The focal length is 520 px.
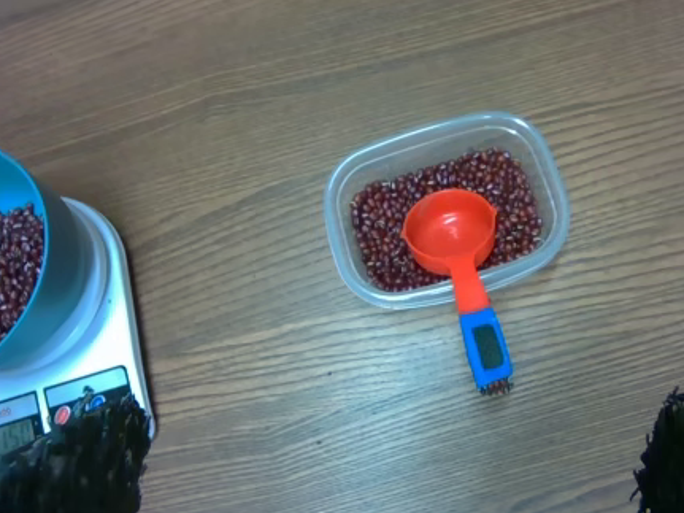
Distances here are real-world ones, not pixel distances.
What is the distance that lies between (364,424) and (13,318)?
267 mm

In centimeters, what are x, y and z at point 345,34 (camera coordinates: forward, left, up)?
(47.2, -0.4, 20.5)

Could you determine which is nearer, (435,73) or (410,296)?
(410,296)

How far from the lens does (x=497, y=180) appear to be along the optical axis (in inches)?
14.68

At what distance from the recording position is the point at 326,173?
444 millimetres

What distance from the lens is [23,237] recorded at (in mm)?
430

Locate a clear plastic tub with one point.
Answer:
(537, 137)

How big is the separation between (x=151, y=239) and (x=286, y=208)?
121 millimetres

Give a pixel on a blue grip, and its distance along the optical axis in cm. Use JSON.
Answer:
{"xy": [486, 345], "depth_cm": 29.1}

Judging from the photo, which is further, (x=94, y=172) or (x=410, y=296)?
(x=94, y=172)

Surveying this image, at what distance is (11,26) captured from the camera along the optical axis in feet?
1.813

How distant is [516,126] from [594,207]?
106mm

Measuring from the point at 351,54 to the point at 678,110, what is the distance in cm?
28.5

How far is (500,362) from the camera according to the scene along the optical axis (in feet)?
0.933

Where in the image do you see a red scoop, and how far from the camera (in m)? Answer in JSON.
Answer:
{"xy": [453, 234], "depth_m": 0.372}

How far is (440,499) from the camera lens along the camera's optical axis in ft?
1.205

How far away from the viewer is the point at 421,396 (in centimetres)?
38.6

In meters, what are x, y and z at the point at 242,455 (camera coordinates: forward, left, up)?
(0.406, 0.075, -0.151)

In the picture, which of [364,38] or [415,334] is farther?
[364,38]

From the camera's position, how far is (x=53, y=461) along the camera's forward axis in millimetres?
78
